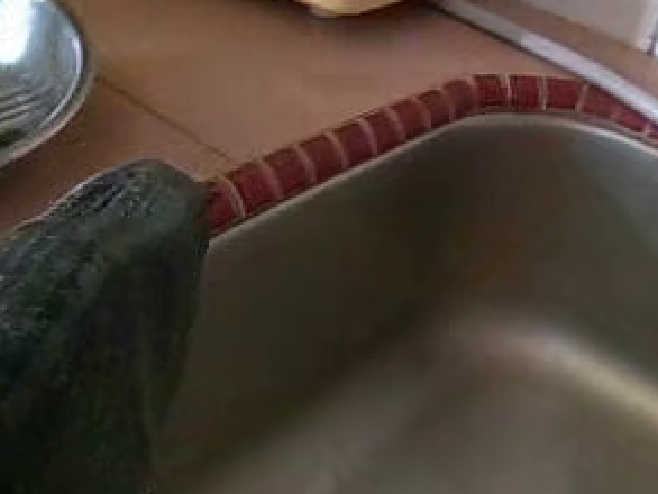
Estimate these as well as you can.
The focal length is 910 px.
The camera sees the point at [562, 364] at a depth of 47.5 centimeters.
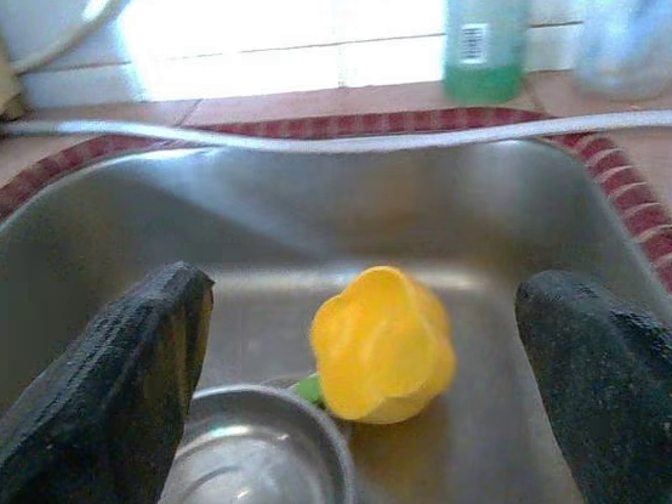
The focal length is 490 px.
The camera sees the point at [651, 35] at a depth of 32.8 centimeters.
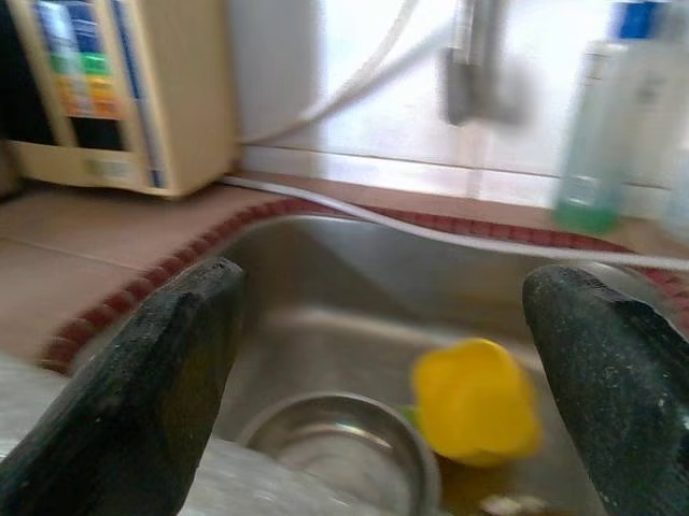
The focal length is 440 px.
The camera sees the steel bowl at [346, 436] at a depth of 39.8 centimeters.
